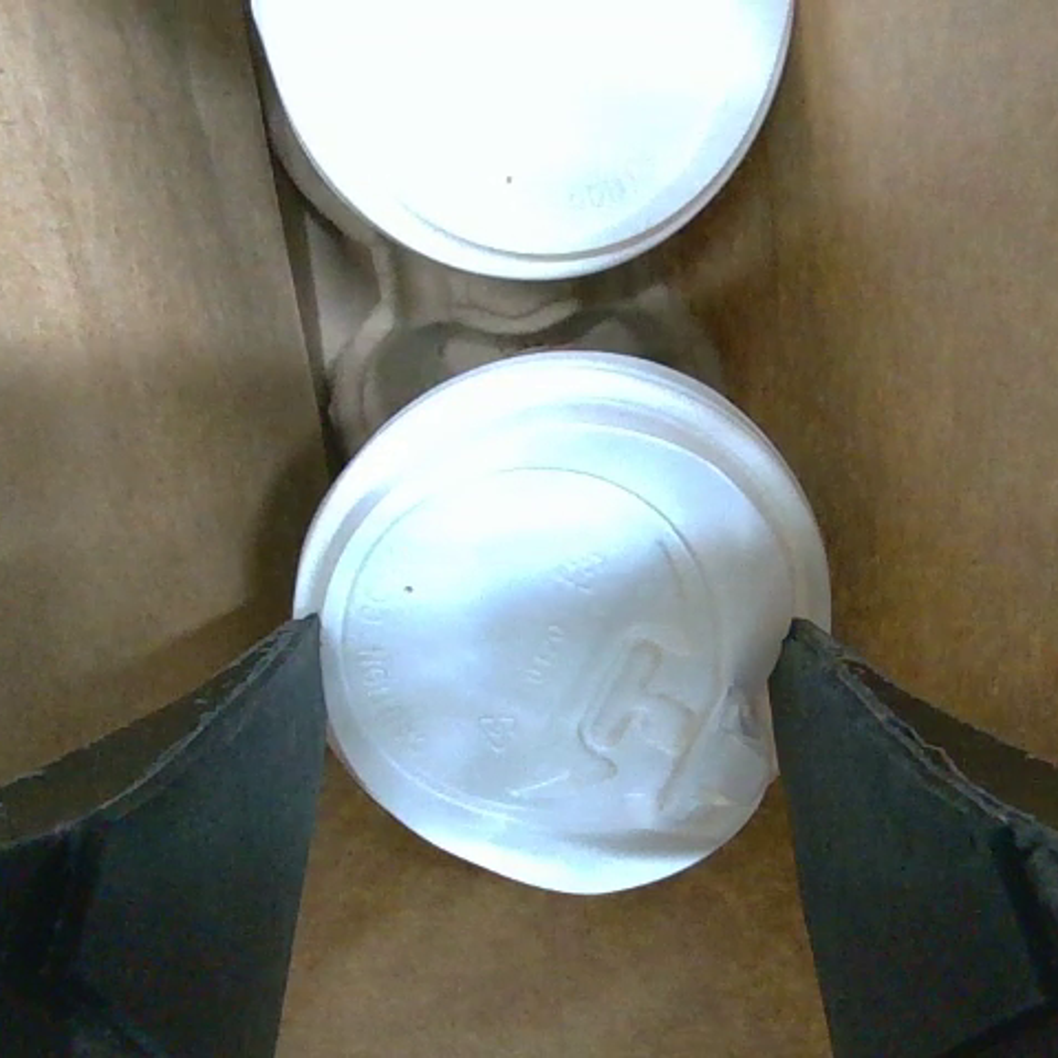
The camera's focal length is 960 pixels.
[request] teleop here, will the round white plastic sip lid near (563, 560) fit between the pads at 4.5 cm open?
[reply] no
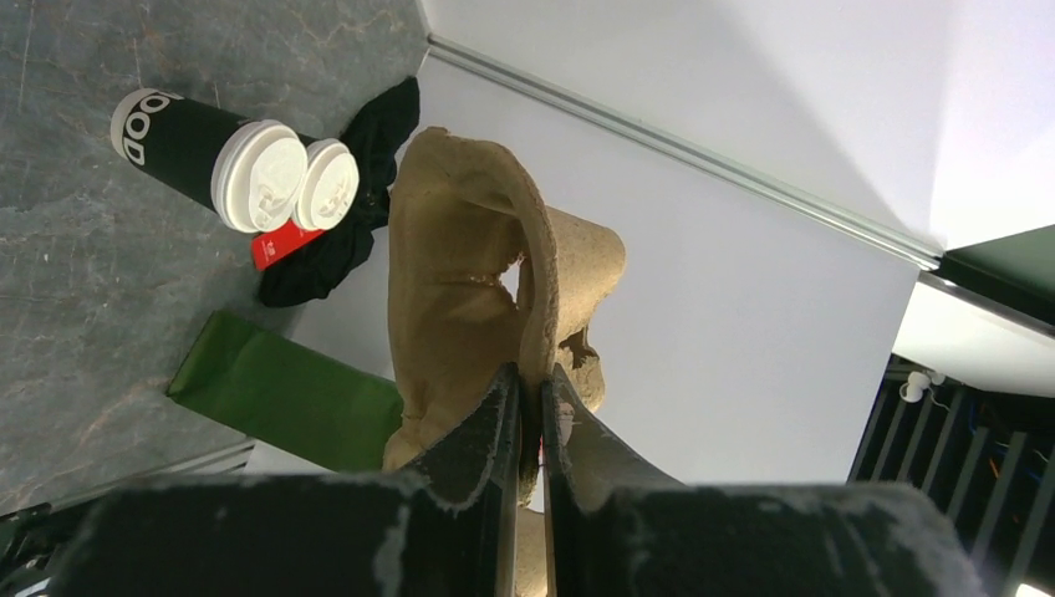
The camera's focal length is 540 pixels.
[request] teleop here, will the cup near (229, 158) fit between the pads at 3 cm open?
[reply] no
